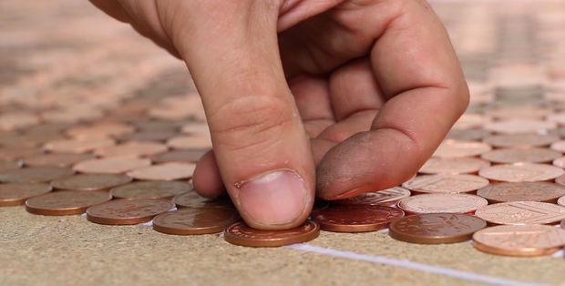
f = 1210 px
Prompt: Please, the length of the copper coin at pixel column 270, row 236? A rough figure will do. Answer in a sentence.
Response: It's 2 cm long.

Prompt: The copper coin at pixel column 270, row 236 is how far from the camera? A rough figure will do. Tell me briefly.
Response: About 26 cm from the camera.

